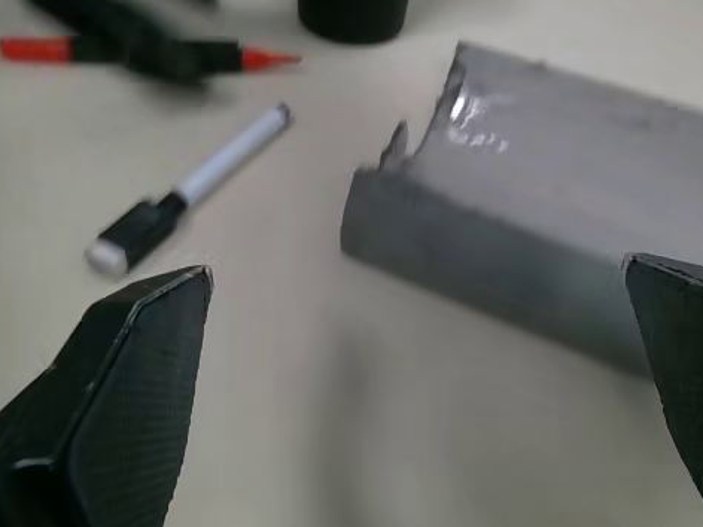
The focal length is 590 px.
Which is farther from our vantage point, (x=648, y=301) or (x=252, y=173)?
(x=252, y=173)

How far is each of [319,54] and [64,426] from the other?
26.6 cm

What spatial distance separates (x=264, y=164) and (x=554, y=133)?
12.5 cm

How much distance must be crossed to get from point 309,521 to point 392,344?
58 mm

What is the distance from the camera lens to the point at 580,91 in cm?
23.9

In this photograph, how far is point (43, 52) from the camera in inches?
10.44

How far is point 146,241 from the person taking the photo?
191mm

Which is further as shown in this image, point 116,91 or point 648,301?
point 116,91

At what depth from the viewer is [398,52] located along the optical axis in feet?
0.991

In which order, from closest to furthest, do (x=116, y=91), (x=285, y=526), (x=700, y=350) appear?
1. (x=700, y=350)
2. (x=285, y=526)
3. (x=116, y=91)

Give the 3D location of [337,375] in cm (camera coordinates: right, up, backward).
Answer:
(-0.4, -3.3, -17.3)

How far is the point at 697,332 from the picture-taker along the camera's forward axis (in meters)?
0.078

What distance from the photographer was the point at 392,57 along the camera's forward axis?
0.298 meters

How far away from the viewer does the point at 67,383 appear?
62 mm

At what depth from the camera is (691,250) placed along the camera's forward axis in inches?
8.53

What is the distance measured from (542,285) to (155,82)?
7.56 inches

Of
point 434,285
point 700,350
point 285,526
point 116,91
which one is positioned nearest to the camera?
point 700,350

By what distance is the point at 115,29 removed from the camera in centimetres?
23.4

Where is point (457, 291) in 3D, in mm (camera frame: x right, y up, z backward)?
(35, -9, -193)

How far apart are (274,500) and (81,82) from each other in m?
0.206

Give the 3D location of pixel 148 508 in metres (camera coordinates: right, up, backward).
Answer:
(-0.025, -0.030, -0.072)

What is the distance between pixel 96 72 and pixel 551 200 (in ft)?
0.685

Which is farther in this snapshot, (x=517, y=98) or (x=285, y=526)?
(x=517, y=98)
